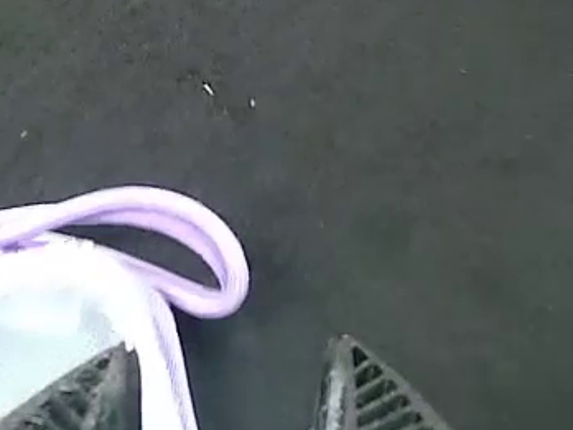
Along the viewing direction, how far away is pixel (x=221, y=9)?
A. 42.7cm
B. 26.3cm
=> B
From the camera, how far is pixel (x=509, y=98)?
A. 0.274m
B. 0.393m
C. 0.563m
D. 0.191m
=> A
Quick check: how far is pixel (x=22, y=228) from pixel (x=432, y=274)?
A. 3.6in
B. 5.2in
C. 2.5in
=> B
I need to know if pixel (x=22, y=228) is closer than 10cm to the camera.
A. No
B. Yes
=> A
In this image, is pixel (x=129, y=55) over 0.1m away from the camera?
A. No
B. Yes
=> B
